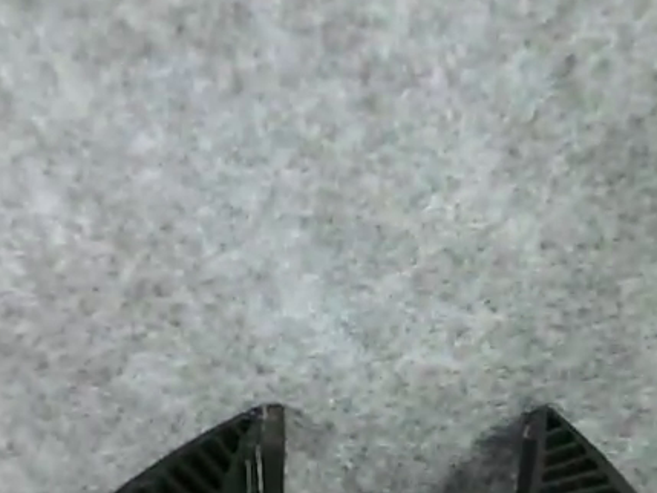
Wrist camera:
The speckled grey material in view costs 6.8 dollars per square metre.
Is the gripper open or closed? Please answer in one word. Open
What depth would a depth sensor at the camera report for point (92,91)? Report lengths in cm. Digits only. 10.0
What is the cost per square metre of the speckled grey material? The speckled grey material costs 6.8 dollars per square metre.
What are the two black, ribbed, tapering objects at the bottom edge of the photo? They are the fingers of a gripper.
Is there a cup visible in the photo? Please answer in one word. No
